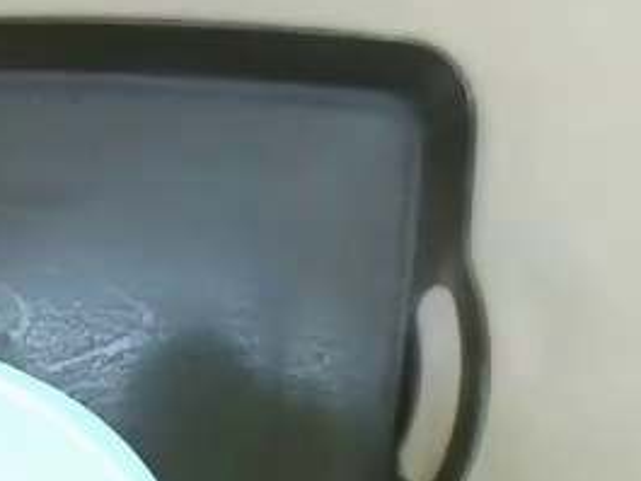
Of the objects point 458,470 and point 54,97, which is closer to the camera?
point 458,470

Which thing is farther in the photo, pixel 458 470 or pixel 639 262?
pixel 639 262

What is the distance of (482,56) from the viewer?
0.39m

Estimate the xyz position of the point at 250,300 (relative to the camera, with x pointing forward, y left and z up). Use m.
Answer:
(0.374, 0.030, -0.026)

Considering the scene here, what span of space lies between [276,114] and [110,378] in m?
0.14

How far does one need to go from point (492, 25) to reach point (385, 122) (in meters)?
0.07

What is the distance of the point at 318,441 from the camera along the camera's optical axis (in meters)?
0.37

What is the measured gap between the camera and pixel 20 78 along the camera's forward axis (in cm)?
38.1

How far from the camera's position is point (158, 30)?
36.1cm

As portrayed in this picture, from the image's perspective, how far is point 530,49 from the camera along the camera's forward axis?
1.291 feet

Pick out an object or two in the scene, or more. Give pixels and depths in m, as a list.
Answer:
- tray (206, 279): 0.375 m

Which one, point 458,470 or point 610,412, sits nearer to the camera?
point 458,470

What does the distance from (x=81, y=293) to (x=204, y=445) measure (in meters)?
0.09

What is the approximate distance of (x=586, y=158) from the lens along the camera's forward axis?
15.35 inches

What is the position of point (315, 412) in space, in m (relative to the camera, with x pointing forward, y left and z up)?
(0.371, 0.002, -0.073)

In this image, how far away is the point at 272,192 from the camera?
0.38 metres

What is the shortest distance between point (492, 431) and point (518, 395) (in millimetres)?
20

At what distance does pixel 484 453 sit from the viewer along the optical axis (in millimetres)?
377
